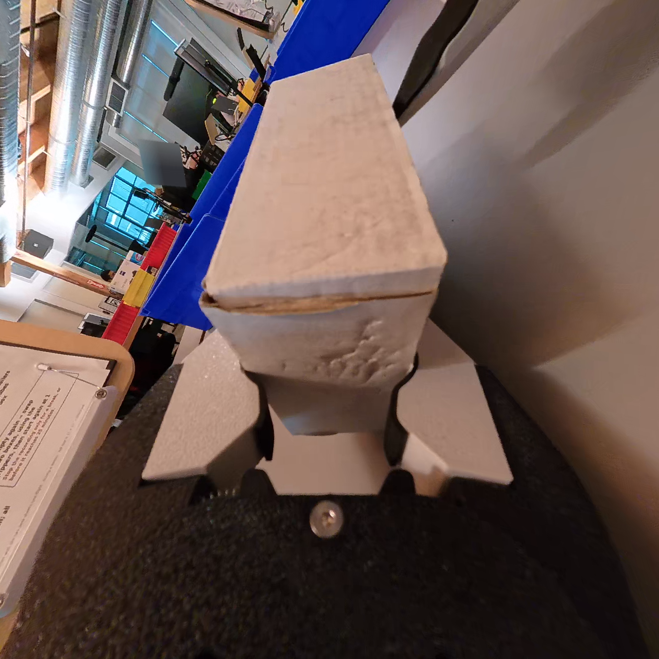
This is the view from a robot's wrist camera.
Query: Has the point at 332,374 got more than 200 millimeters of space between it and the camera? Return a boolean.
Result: false
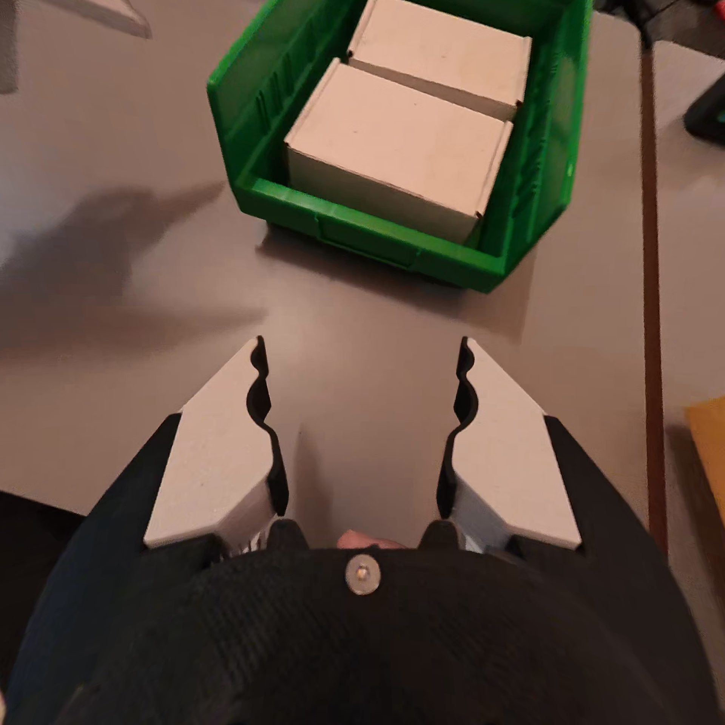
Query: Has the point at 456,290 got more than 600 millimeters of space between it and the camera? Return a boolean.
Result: false
